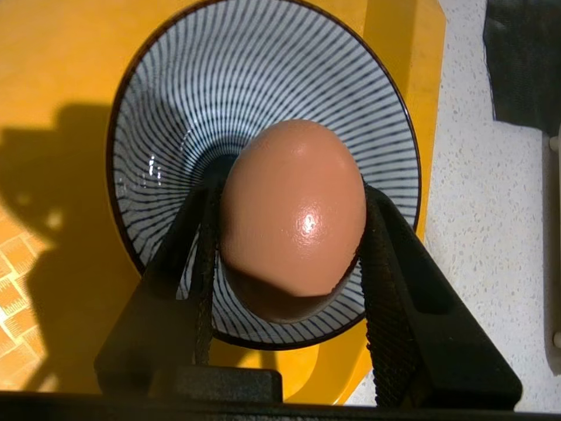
| more remote of the point at (530,290) and the brown egg at (293,211) | The point at (530,290). |
| far object the point at (553,144) vs the point at (168,113) | The point at (553,144). |
| the point at (504,48) vs the point at (104,312) farther | The point at (504,48). |
| foreground pick, the point at (176,325) vs the point at (299,109) | The point at (176,325). |
